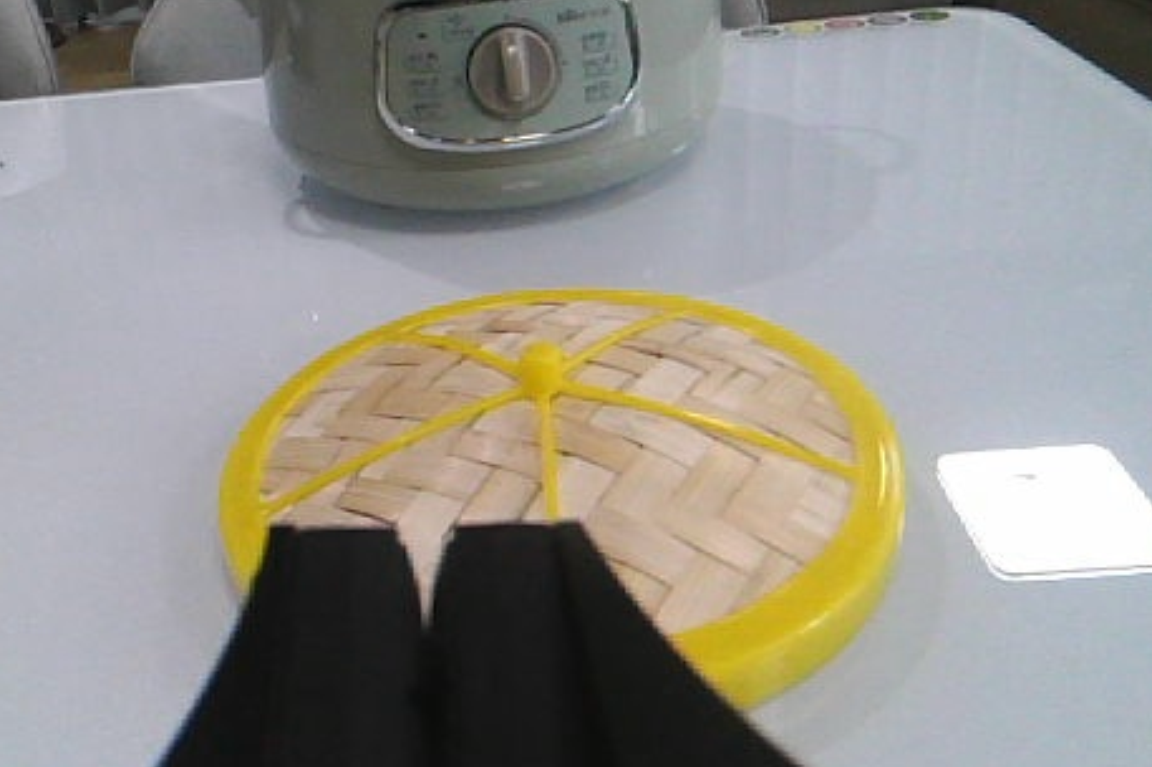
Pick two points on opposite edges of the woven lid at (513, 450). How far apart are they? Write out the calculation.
True size ≈ 21.3 cm
Edge pixels: (280, 392), (897, 546)
Apparent size = √((897 − 280)² + (546 − 392)²) = 636 px
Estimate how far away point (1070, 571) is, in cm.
36.3
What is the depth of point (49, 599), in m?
0.40
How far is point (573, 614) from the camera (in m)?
0.10
